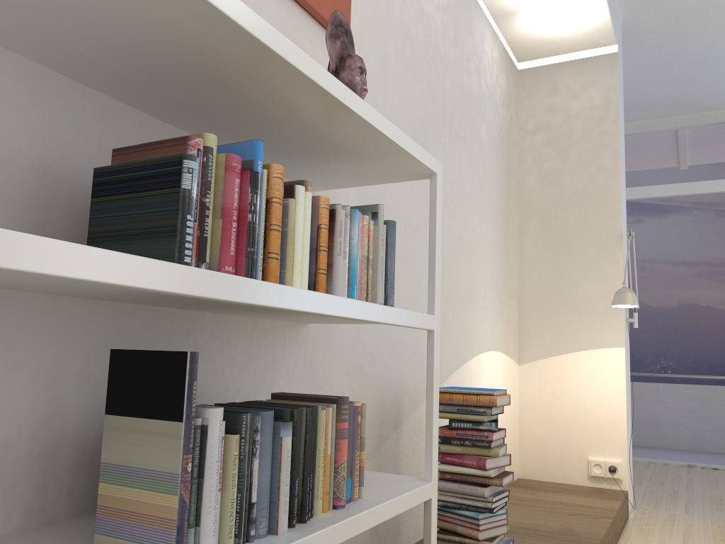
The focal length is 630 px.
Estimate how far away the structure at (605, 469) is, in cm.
413.7
